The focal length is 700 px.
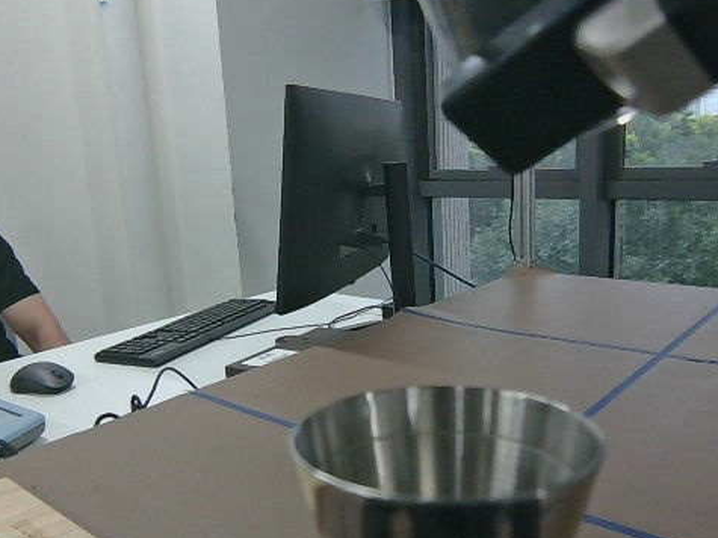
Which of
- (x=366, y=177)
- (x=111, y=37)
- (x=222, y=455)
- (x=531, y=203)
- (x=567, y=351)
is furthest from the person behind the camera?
(x=111, y=37)

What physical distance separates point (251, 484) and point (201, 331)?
0.850 m

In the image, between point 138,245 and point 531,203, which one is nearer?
point 531,203

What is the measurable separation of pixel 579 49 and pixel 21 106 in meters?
2.808

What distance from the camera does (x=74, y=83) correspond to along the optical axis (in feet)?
8.891

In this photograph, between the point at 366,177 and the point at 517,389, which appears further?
the point at 366,177

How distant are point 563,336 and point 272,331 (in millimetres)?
676

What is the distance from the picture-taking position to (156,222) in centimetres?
269.4

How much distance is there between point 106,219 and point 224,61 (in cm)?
83.6

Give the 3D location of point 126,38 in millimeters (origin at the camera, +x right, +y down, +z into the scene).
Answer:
(-812, -804, 2513)

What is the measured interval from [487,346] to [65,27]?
2.376 metres

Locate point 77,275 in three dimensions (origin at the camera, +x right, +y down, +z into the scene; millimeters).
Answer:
(-1088, 28, 2760)

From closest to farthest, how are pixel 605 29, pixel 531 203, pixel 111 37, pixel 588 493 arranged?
pixel 605 29 < pixel 588 493 < pixel 531 203 < pixel 111 37

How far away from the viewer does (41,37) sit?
260.6 centimetres

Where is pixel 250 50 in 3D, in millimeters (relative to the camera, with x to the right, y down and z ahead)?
(-374, -753, 2471)

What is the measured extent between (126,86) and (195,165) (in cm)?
37.3

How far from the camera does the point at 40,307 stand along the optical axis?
153.4cm

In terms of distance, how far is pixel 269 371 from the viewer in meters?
0.865

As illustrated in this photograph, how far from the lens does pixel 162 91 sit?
2.543 m

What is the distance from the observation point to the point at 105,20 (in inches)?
96.74

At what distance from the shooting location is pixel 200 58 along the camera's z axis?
95.23 inches

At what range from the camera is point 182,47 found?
8.061ft

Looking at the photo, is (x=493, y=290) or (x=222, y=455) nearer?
(x=222, y=455)
